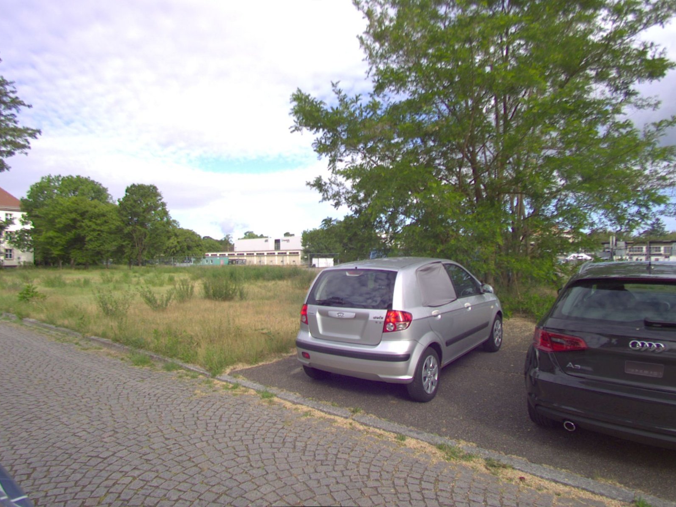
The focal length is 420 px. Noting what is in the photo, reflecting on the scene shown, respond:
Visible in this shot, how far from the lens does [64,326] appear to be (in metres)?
9.50

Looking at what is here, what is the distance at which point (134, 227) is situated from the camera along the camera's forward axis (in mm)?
54810

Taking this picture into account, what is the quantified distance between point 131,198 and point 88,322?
49.1m

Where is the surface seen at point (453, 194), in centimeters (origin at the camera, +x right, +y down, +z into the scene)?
(230, -115, 853)

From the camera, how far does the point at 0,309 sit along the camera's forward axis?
41.9 ft

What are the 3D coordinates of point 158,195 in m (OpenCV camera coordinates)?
(-24.26, -7.63, 55.98)

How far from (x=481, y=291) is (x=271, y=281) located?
60.9ft

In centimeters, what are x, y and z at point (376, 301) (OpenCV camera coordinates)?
(45, 55, 493)

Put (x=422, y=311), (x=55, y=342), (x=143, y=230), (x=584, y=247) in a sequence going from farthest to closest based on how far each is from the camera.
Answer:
(x=143, y=230) → (x=584, y=247) → (x=55, y=342) → (x=422, y=311)

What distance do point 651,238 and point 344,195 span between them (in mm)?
7316

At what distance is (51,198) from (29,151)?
2667 centimetres

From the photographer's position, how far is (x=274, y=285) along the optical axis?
21935mm

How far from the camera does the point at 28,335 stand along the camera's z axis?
903 centimetres

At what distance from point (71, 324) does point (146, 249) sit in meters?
47.9

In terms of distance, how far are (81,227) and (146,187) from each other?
13577mm

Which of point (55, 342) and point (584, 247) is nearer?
point (55, 342)

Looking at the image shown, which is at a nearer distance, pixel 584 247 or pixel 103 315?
pixel 103 315

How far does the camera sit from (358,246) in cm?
947

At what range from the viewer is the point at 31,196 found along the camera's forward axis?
7450 centimetres

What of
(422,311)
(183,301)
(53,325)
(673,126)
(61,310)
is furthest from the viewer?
(183,301)

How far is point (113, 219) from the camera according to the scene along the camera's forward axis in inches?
2199

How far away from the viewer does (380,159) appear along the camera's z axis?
9713 millimetres

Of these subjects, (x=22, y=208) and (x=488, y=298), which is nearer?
(x=488, y=298)
